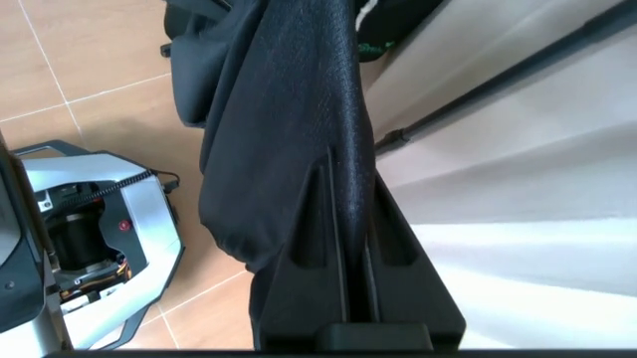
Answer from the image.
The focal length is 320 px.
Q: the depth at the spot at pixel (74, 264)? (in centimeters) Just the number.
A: 85.2
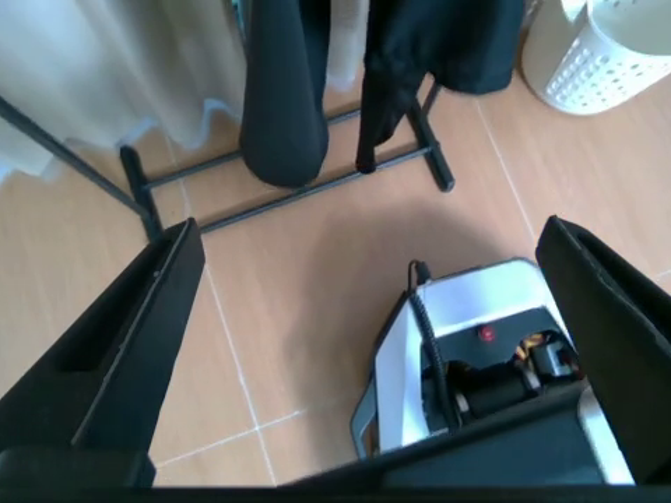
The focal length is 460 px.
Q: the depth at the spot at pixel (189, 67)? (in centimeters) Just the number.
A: 104.8
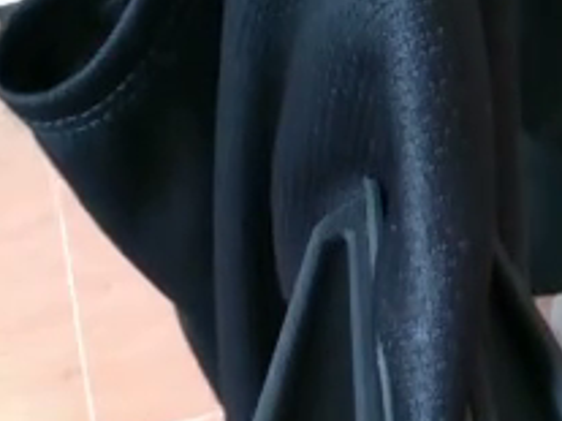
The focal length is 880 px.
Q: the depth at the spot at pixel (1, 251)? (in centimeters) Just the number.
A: 156.2
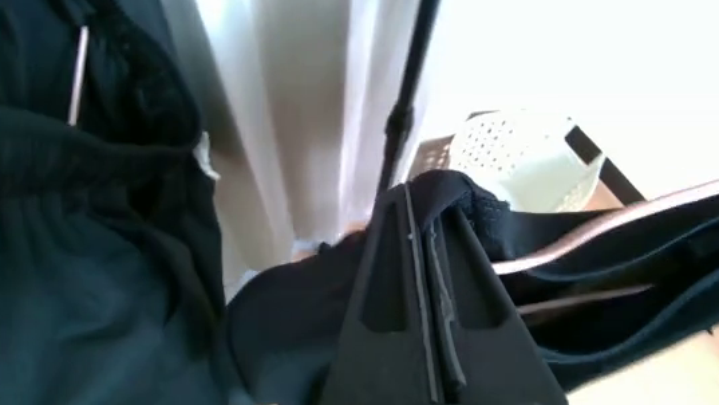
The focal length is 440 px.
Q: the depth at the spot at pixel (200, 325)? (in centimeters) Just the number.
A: 32.9
